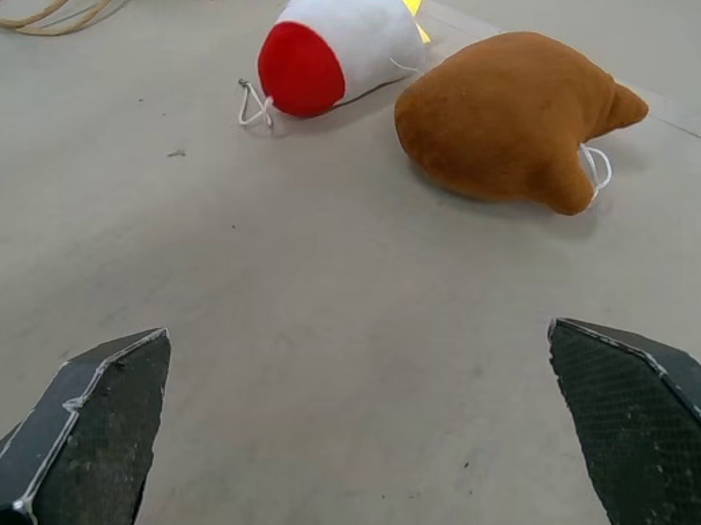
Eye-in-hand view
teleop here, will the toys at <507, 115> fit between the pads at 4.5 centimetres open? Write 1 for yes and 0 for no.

0

